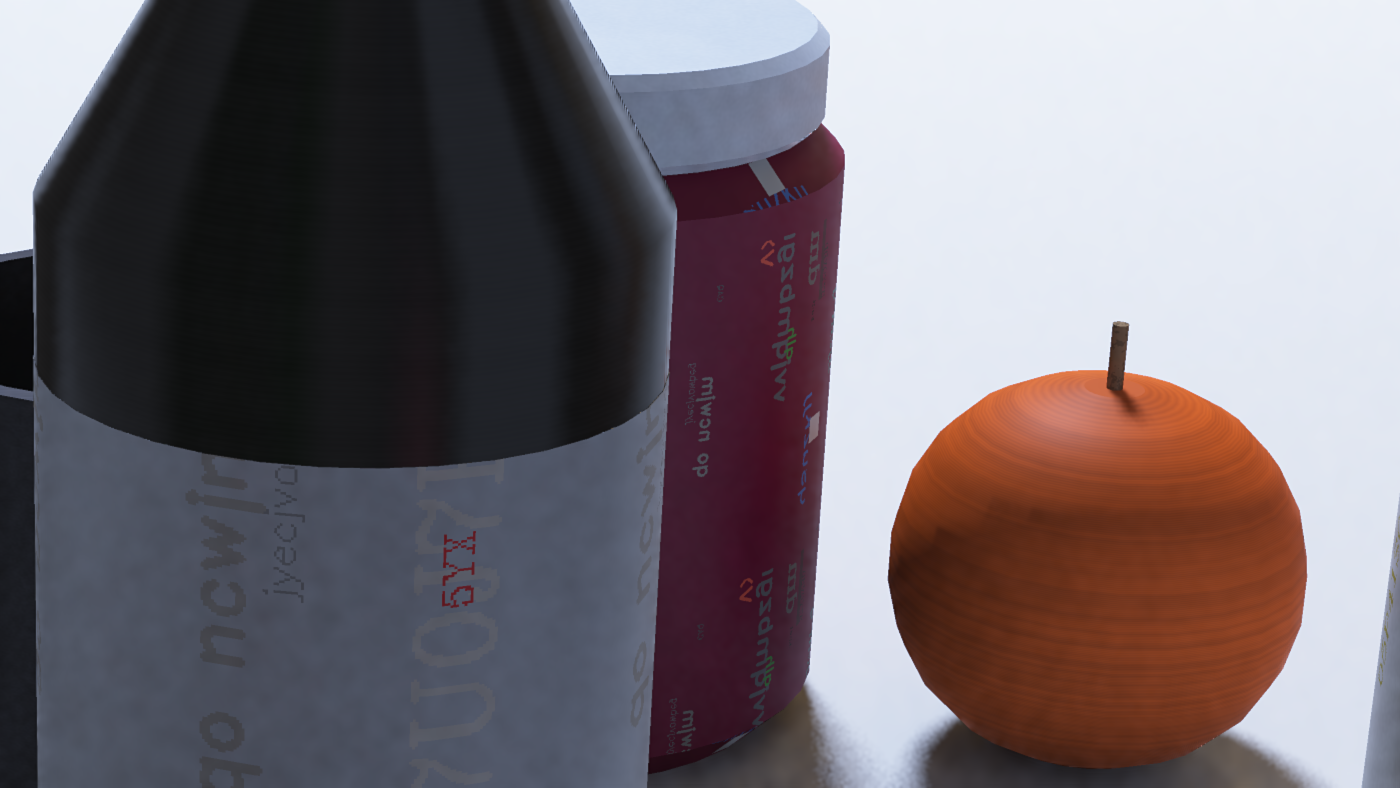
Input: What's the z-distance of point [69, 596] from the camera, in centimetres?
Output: 35.7 cm
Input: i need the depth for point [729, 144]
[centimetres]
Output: 49.2 cm
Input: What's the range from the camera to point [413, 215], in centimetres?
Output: 33.5 cm
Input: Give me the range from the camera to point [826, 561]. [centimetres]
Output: 60.7 cm
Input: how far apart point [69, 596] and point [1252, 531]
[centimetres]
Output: 21.0 cm
